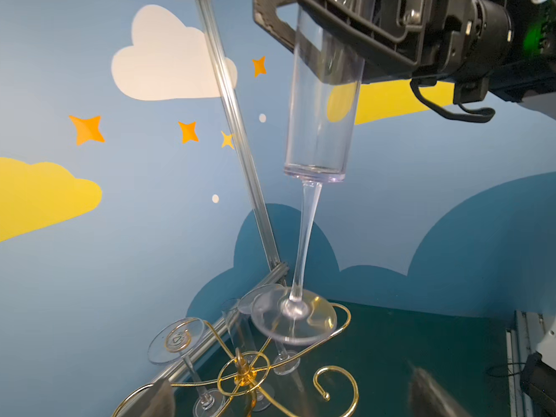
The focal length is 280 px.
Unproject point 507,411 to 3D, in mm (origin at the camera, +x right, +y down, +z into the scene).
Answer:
(415, 340, 468)

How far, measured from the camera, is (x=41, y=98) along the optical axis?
0.558 m

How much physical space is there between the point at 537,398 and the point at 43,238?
0.850 meters

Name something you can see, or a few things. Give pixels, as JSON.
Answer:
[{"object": "held wine glass", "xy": [320, 122]}]

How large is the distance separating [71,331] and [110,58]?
1.811 ft

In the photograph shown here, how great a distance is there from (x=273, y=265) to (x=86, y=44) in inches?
30.82

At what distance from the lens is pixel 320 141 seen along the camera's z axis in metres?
0.178

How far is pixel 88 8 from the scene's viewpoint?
0.636m

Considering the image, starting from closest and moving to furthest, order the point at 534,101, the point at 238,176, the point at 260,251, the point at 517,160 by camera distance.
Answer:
the point at 534,101 → the point at 517,160 → the point at 238,176 → the point at 260,251

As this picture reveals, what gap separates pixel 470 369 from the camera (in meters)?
0.559

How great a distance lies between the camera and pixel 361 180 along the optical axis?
31.11 inches

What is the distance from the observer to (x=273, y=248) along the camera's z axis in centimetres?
104.9

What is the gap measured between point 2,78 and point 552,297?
1193 millimetres

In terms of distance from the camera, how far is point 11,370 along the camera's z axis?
0.493 metres

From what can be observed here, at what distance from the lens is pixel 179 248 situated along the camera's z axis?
0.770 m

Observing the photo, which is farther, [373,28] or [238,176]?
[238,176]

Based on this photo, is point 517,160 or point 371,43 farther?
point 517,160

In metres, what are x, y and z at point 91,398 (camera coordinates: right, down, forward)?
(-0.392, 0.374, 0.584)
